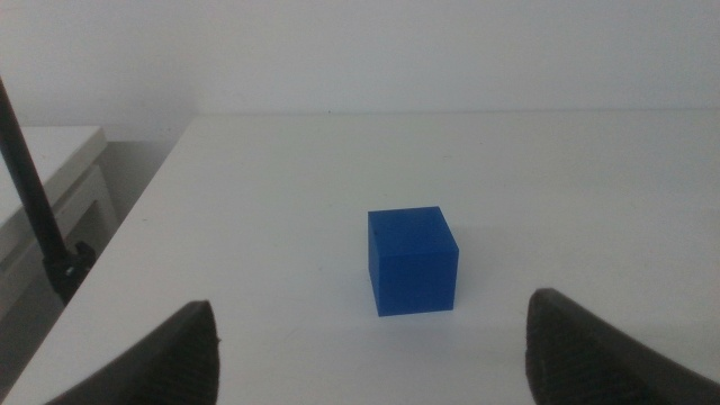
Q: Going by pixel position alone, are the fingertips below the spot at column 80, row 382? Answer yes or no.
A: No.
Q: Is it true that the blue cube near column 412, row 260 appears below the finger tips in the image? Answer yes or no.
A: No.
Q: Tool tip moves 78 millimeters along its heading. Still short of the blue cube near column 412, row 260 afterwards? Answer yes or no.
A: Yes.
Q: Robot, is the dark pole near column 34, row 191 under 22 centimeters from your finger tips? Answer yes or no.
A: No.
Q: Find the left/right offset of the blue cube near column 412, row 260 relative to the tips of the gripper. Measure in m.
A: right: 0.028
